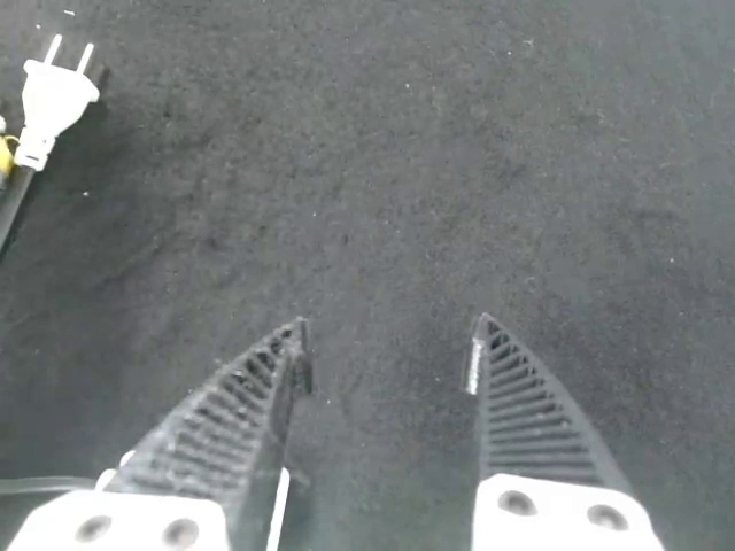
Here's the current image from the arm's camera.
Query: Identify the one closer to the camera: the point at (380, 138) or the point at (548, 524).
Result: point at (548, 524)
Query: Would the distant plug at (51, 96) be more than 0.1 m from the camera in this shot?
Result: Yes
Query: Does the point at (513, 498) lie farther from the camera than the point at (66, 409)?
Result: No
Query: How far would I have to move to get from the distant plug at (51, 96) to the point at (380, 138) in a straight line? Measure in meters. Roughly is fine.
Result: 0.12
